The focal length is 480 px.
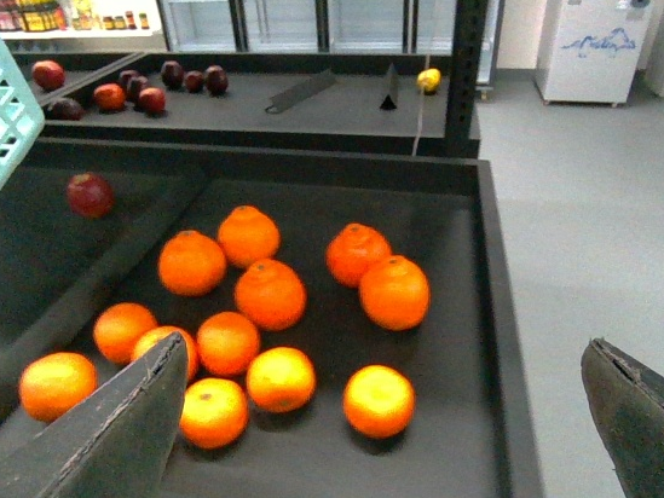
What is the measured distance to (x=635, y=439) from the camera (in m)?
0.083

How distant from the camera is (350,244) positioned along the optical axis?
68.6 centimetres

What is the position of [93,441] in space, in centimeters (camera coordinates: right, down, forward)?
(-3.4, 2.8, 7.0)

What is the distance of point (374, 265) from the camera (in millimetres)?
663

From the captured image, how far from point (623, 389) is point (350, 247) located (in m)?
0.600

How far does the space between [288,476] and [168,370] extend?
1.436 ft

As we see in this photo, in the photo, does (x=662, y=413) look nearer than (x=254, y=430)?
Yes

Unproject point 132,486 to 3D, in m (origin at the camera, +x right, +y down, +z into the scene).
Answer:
(-0.033, 0.039, 0.080)

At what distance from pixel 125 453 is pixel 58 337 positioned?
0.649m

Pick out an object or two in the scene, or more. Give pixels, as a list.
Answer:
- small yellow fruit (428, 80)

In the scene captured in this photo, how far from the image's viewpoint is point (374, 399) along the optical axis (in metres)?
0.486

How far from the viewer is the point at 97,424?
7.3 cm

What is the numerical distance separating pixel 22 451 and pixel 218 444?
0.466 m

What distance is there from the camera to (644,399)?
80mm

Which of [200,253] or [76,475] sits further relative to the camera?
[200,253]

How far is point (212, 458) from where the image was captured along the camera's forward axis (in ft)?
1.633

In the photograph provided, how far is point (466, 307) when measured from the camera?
0.678m

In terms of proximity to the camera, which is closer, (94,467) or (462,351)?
(94,467)
